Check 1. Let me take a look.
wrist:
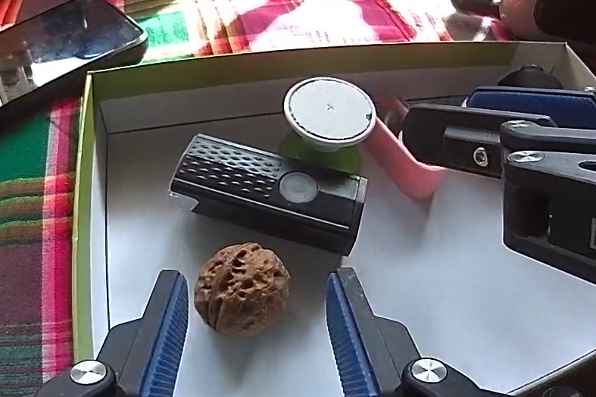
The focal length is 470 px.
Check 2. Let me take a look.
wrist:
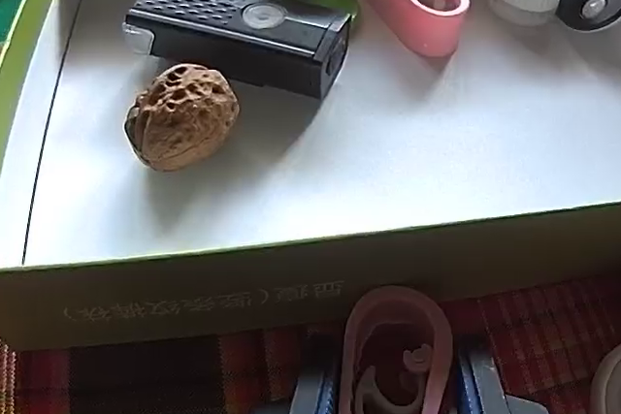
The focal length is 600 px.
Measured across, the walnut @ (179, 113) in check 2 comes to 30 millimeters.
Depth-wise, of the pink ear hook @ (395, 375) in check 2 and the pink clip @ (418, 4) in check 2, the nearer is the pink ear hook.
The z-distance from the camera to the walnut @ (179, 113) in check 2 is 138 millimeters.
